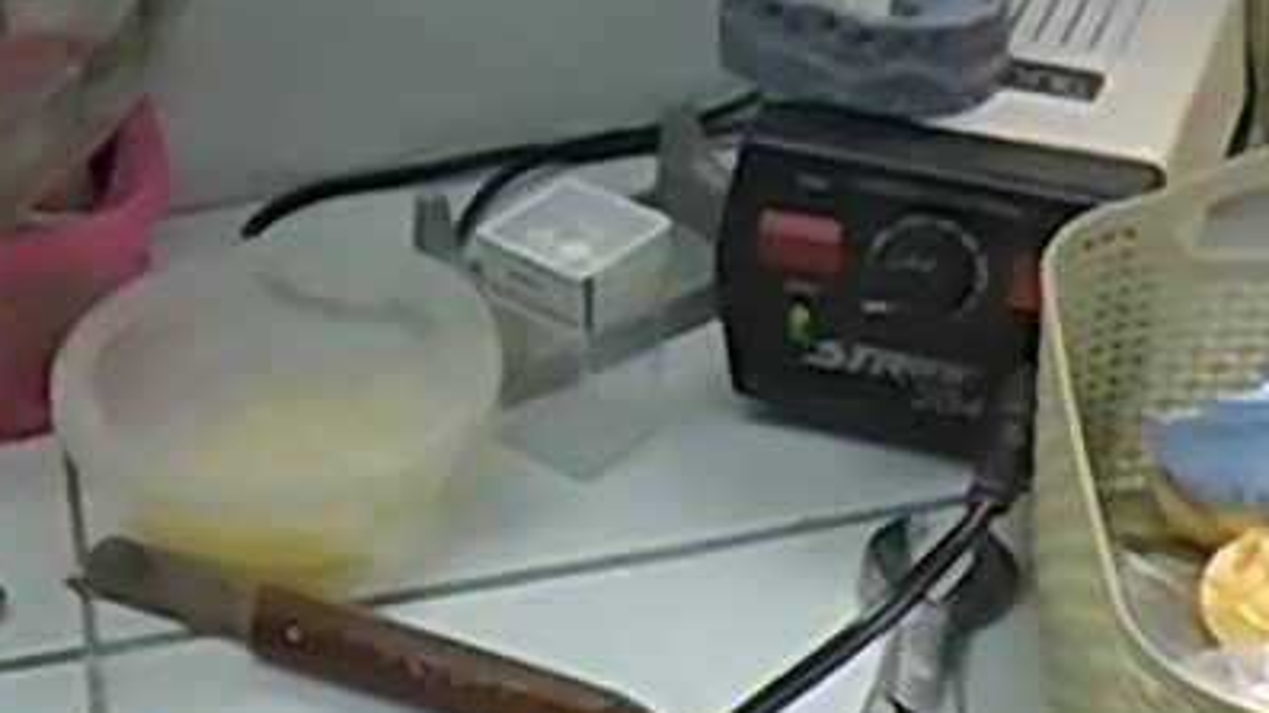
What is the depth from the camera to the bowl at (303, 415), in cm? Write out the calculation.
Opposite edges: (52, 407), (498, 407)
True size across the line of sight ≈ 11.3 cm
Apparent size = 498 - 52 = 446 px
Focal length ≈ 2160 px
Distance from the camera = focal length · true size / apparent size = 2160 · 11.3 / 446 = 54.7 cm
